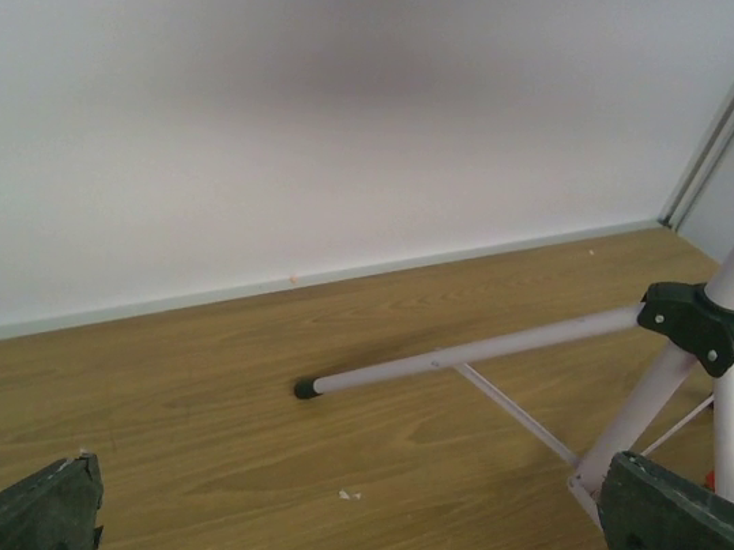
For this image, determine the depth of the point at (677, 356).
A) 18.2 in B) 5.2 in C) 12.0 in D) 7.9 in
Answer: C)
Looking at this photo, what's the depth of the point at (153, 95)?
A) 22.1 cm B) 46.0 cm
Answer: B)
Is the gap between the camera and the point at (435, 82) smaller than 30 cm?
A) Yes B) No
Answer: B)
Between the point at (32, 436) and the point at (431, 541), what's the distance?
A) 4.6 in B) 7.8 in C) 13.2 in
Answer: C)
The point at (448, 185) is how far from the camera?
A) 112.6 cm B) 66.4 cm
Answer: B)
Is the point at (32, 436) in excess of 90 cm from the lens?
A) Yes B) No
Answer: B)
